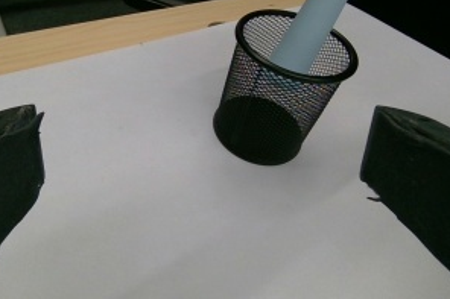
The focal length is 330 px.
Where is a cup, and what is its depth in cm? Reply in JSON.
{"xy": [275, 97], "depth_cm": 23.0}
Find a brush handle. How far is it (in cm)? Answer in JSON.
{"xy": [295, 52], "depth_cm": 23.4}
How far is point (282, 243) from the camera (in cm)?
23.3
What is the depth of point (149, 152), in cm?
27.3
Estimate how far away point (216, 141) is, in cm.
29.3
